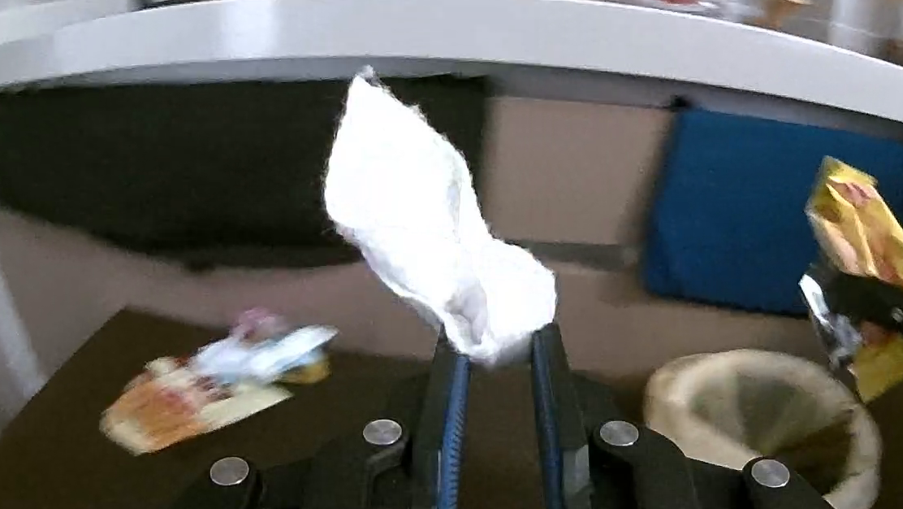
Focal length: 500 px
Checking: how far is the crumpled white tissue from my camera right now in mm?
115
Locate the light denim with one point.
not found
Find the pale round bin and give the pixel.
(764, 428)
